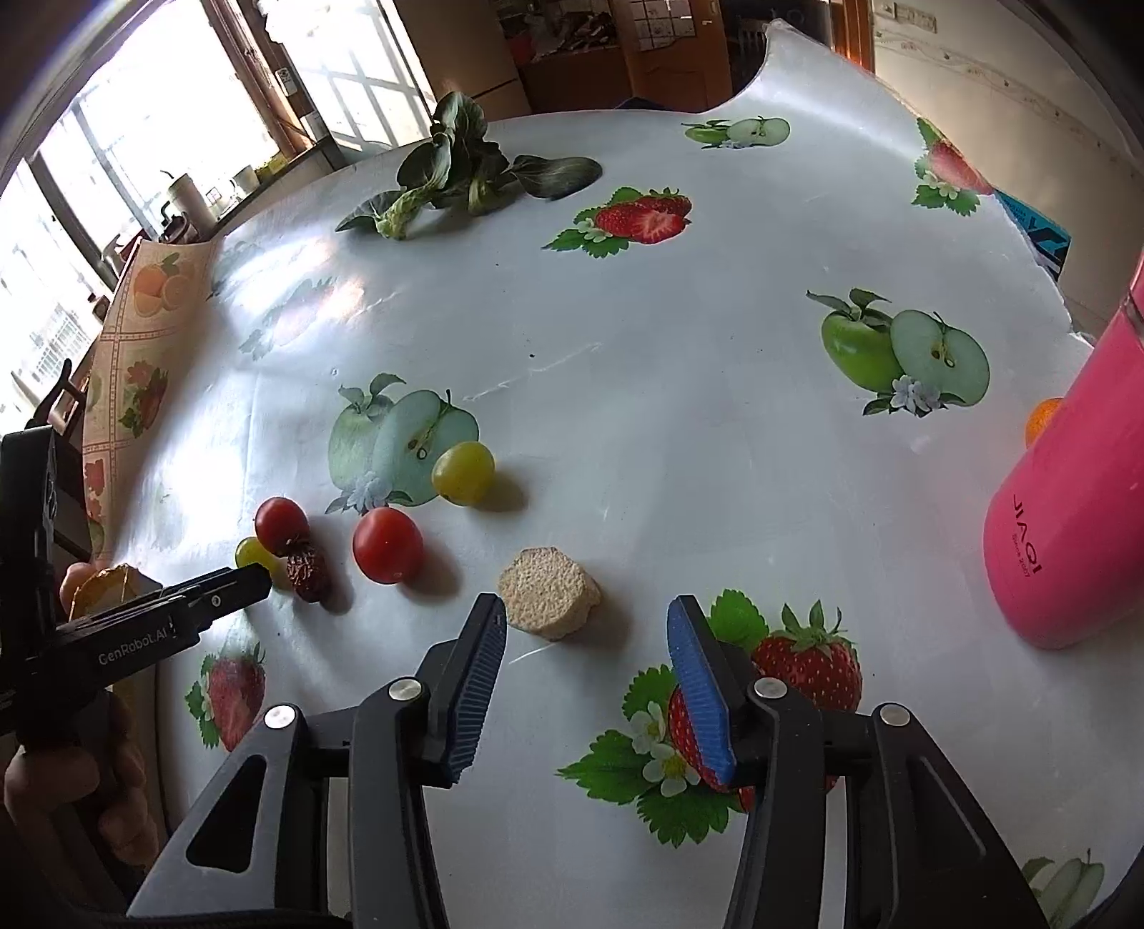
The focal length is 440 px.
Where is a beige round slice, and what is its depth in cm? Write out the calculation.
Location: (545, 592)
Edge pixels: (506, 567), (583, 623)
Size in the image = √((583 - 506)² + (623 - 567)²) = 95 px
Real size ≈ 3.1 cm
Depth = focal length · real size / size in the image = 440 · 3.1 / 95 = 14.4 cm
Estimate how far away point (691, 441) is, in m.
0.164
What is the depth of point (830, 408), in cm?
15.4
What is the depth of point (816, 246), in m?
0.192
